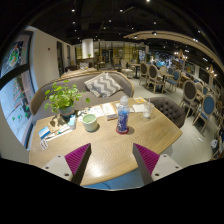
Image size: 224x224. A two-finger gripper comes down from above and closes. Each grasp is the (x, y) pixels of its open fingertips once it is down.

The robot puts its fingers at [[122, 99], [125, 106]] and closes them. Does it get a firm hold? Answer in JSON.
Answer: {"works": true}

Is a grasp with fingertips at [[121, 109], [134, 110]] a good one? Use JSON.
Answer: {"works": false, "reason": "misses"}

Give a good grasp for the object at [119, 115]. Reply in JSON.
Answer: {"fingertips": [[117, 102], [130, 103]]}

